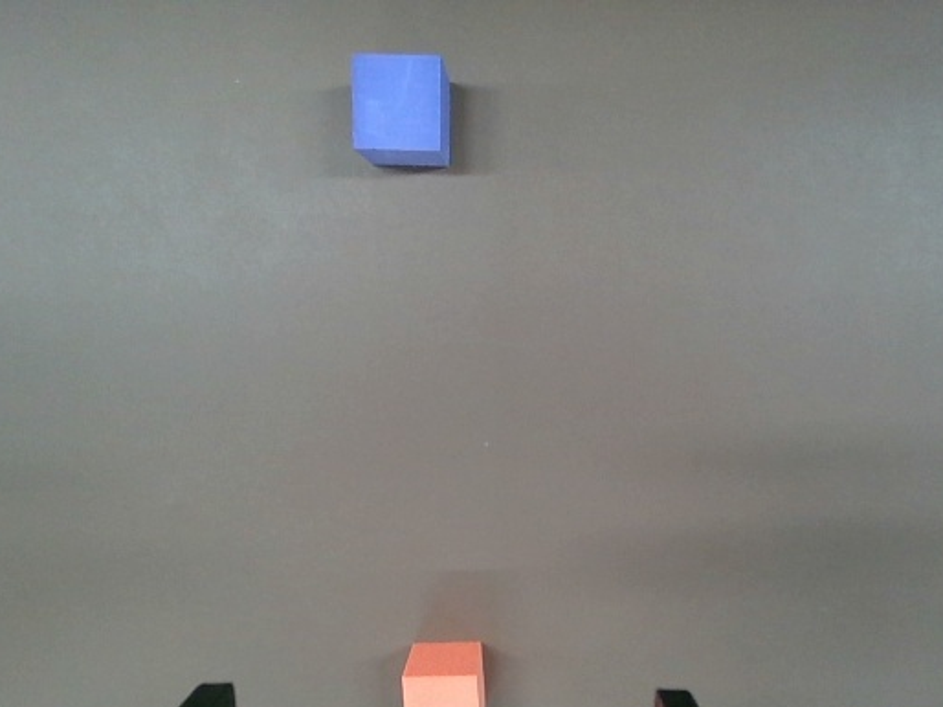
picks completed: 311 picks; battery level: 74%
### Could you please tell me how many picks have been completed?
311 picks have been completed.

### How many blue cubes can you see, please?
There is one blue cube.

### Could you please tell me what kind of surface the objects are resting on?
A plain grey surface

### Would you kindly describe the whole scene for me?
A blue block sits towards the top of the view, and an orange block is partly cut off at the bottom edge. Both rest on a plain grey surface with soft shadows around them. Two dark gripper tips are just visible along the bottom edge.

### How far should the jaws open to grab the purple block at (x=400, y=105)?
Maybe 2.5 inches.

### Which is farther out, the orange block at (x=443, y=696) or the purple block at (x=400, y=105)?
The orange block.

